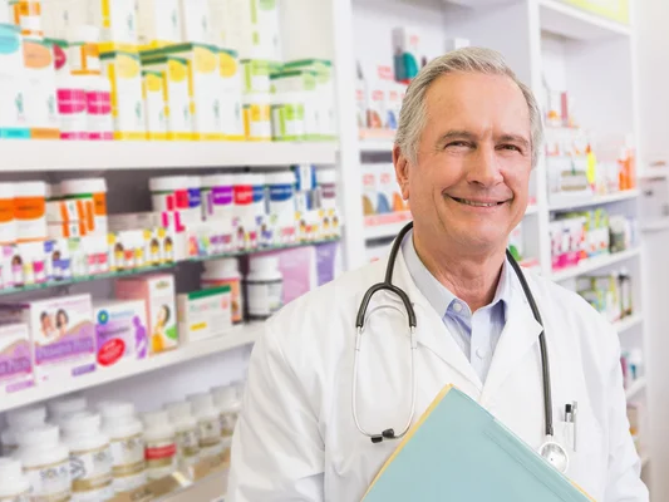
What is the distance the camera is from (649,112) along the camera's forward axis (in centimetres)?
527

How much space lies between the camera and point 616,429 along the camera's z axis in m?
2.01

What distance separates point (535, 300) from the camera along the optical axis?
199cm

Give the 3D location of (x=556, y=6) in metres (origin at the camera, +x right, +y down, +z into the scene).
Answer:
(1.09, -1.19, 4.20)

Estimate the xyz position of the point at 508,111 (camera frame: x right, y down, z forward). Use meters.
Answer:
(0.36, -0.29, 1.79)

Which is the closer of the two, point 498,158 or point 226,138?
point 498,158

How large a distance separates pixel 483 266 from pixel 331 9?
1286mm

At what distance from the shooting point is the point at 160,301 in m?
2.35

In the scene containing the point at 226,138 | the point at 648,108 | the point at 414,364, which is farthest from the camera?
the point at 648,108

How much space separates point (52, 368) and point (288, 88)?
1.17m

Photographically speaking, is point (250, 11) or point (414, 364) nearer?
point (414, 364)

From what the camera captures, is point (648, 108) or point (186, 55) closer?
point (186, 55)

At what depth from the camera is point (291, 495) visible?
171cm

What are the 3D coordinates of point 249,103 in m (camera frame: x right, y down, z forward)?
(-0.26, -0.45, 2.60)

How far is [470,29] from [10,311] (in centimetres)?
284

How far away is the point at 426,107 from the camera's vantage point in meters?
1.83

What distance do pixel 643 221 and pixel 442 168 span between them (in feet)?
12.8

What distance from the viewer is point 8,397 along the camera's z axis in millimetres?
1938

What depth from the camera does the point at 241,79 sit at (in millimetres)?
2615

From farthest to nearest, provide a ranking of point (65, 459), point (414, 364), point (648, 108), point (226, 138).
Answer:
1. point (648, 108)
2. point (226, 138)
3. point (65, 459)
4. point (414, 364)

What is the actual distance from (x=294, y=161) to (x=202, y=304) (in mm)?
531

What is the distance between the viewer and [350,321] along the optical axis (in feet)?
6.09

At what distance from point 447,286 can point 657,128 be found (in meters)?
3.85
